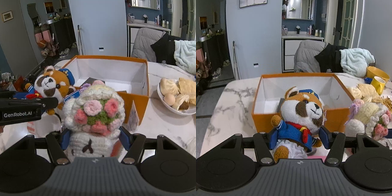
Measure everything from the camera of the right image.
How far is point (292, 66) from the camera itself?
1.81 m

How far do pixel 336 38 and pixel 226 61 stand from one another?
7.806 feet

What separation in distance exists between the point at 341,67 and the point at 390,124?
20.77 inches

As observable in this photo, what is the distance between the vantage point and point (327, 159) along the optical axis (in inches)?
2.38

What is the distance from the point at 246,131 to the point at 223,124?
0.09 metres

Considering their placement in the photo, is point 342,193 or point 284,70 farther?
point 284,70

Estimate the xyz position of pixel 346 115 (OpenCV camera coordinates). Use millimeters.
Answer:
(131, 44, 263)

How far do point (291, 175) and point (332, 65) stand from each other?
34.48 inches

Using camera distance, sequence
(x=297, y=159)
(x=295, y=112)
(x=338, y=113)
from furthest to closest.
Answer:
1. (x=338, y=113)
2. (x=295, y=112)
3. (x=297, y=159)

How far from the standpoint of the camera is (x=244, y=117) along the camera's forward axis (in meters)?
0.36

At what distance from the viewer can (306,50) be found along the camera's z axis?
0.88 meters

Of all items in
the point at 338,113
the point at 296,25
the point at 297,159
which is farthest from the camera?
the point at 296,25

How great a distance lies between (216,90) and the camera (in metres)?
1.52

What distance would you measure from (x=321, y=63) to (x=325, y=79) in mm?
508

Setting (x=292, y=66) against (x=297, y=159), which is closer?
(x=297, y=159)

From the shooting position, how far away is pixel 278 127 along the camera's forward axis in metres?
0.12

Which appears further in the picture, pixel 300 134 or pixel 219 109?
pixel 219 109

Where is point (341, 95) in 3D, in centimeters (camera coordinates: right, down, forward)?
(15.8, -0.9, 35.4)

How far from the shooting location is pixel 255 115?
22.6 cm

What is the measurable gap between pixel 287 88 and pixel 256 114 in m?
0.21

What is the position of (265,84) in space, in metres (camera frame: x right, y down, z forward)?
(-0.101, -0.048, 0.393)

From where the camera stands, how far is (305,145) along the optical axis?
110 mm

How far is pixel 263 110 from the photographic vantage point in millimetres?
377
